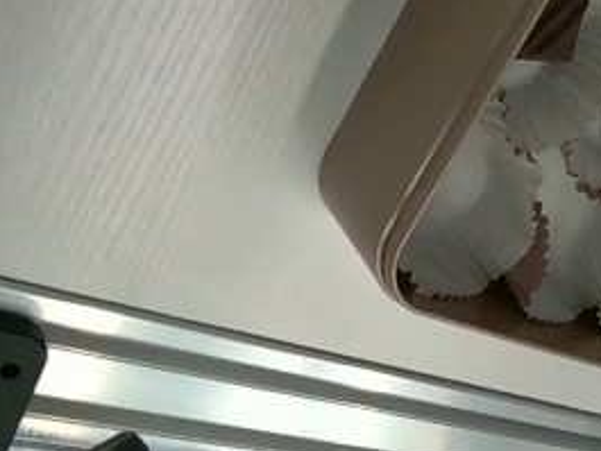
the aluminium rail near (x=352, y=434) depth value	37.3 centimeters
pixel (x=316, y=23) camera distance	27.7 centimeters
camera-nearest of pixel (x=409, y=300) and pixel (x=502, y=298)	Pixel (x=409, y=300)
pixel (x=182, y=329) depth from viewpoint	31.9 centimeters
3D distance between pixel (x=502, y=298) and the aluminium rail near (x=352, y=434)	9.4 centimeters
